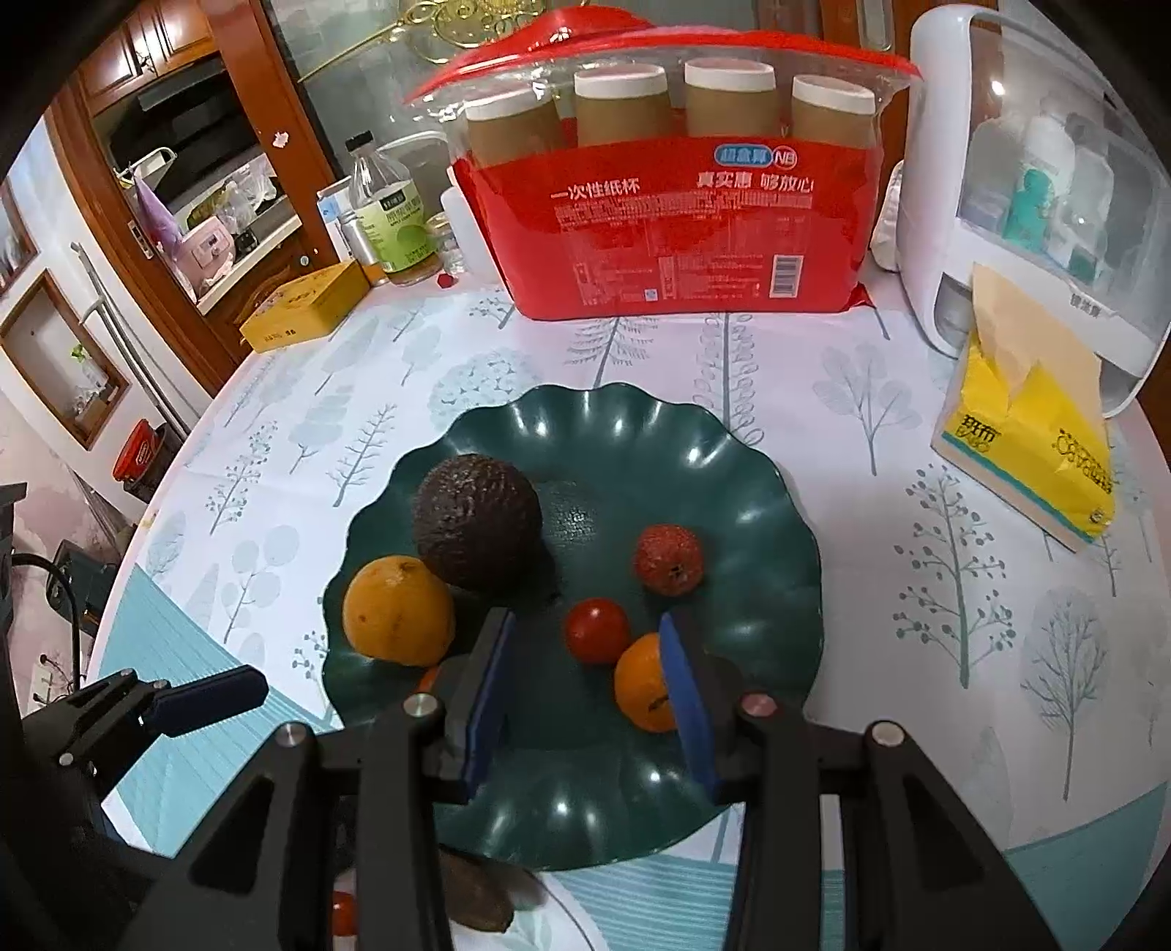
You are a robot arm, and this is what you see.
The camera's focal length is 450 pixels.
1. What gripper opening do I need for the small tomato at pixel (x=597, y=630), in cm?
about 2.7 cm
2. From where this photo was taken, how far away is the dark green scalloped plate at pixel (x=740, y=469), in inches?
about 8.2 in
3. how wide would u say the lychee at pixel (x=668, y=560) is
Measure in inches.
about 1.2 in
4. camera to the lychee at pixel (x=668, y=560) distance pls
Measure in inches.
about 7.2 in
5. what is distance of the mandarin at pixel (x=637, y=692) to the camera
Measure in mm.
about 152 mm
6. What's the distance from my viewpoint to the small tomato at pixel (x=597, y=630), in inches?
about 6.8 in
